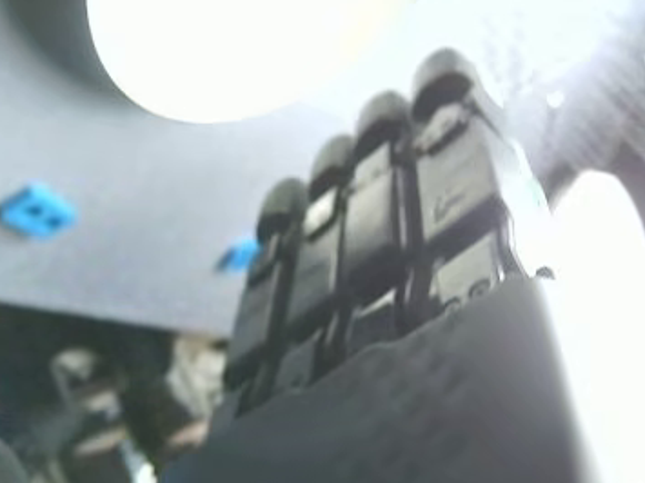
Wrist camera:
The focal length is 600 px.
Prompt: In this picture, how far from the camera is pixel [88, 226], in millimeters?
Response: 392 mm.

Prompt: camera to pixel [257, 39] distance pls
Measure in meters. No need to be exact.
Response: 0.33 m.

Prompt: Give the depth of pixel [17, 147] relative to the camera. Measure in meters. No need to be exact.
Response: 0.30 m.

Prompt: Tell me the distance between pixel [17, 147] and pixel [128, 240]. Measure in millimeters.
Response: 144 mm.

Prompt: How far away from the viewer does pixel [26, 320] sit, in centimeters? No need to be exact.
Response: 146 cm.

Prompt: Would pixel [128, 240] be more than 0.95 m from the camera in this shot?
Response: Nope.

